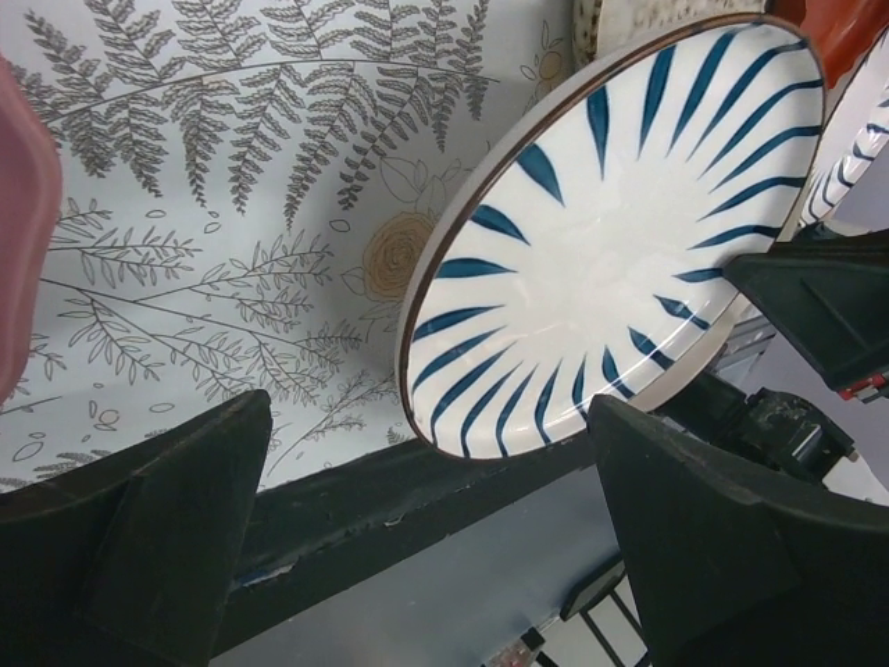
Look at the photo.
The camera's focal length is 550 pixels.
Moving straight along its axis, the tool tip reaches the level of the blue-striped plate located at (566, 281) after 0.078m.
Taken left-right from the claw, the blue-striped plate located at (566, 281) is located 0.055m to the right.
